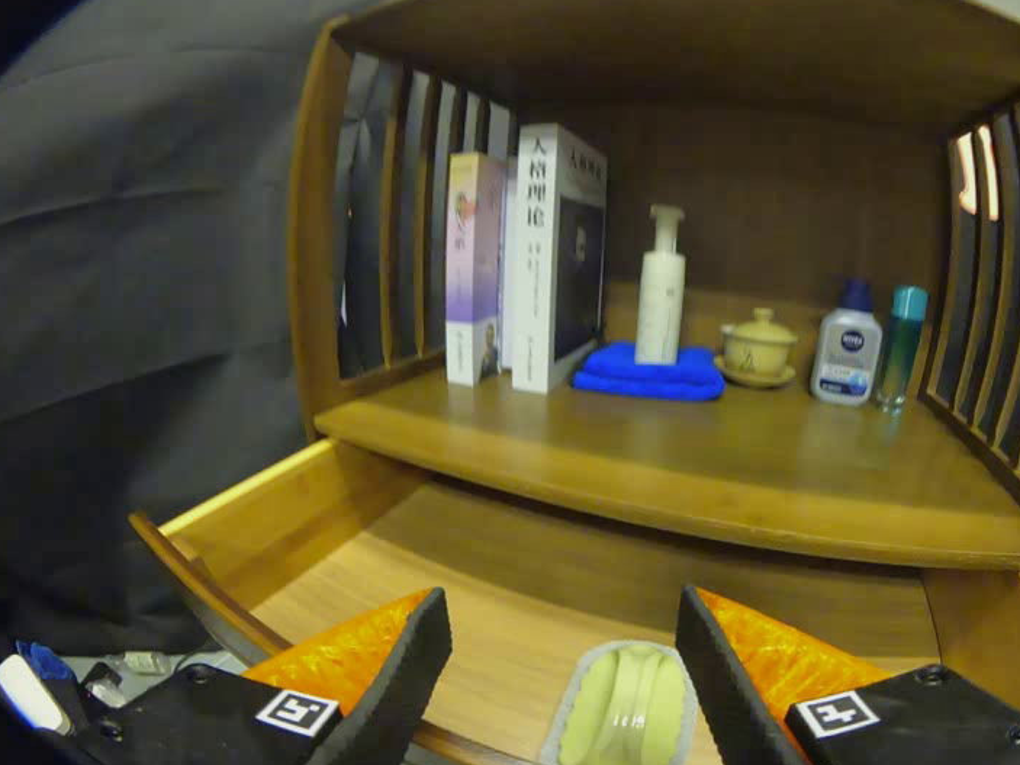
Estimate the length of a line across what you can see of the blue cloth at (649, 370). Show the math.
Real size ~ 12.6 cm
Opposite edges: (582, 366), (722, 376)
Size in pixels = sqrt((722 - 582)**2 + (376 - 366)**2) = 140 px
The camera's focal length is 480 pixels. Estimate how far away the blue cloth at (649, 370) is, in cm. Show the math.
Depth = focal length * real size / size in pixels = 480 * 12.6 / 140 = 43.2 cm
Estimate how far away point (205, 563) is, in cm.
21.8
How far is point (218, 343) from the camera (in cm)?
68.9
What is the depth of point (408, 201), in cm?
39.4
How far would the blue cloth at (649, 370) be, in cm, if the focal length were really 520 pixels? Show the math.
Depth = focal length * real size / size in pixels = 520 * 12.6 / 140 = 46.8 cm
